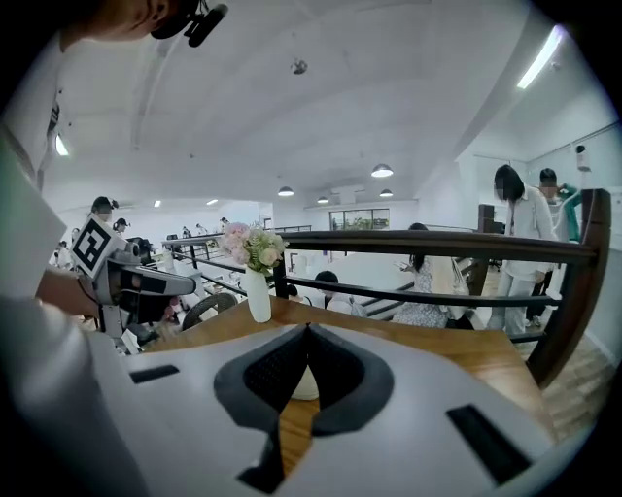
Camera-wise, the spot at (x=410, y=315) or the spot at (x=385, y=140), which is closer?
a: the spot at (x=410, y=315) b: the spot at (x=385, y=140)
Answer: a
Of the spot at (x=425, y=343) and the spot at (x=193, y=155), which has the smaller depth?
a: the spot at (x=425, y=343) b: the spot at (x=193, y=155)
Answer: a
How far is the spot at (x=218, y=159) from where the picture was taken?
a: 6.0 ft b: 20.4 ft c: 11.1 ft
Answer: c
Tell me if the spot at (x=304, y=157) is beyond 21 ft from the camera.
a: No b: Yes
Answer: a
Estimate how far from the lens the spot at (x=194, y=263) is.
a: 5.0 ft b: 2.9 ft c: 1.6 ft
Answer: a
